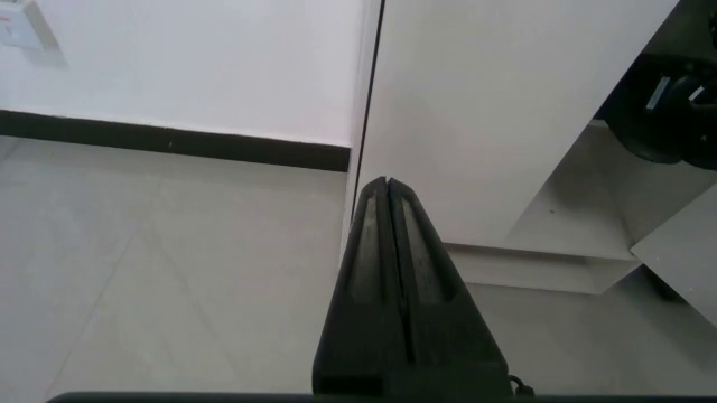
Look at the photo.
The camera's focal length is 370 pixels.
foreground pick, the spot at pixel (178, 134) vs the spot at pixel (147, 330) = the spot at pixel (147, 330)
d_depth(the spot at pixel (215, 63), the spot at pixel (562, 24)) = 35 cm
the spot at pixel (114, 102) observed depth = 76 cm
